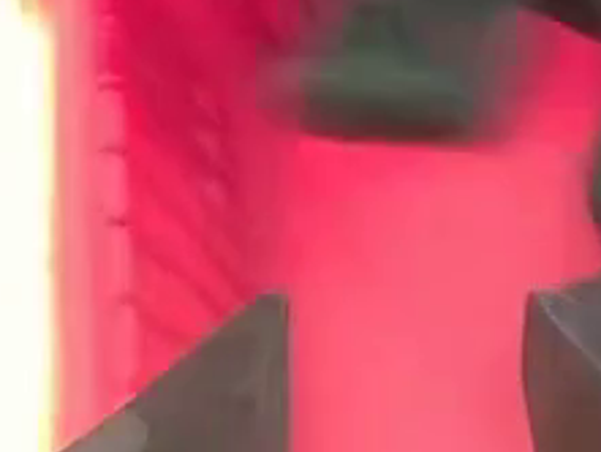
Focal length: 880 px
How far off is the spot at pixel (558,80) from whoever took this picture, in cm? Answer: Estimated at 52.9 cm.
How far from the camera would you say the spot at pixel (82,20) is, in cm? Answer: 37.5 cm.
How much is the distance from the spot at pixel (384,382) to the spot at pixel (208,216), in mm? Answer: They're about 128 mm apart.
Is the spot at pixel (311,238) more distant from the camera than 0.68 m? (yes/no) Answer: No.
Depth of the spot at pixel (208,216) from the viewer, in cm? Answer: 46.4 cm from the camera.
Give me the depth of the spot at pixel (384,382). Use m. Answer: Depth: 0.473 m.
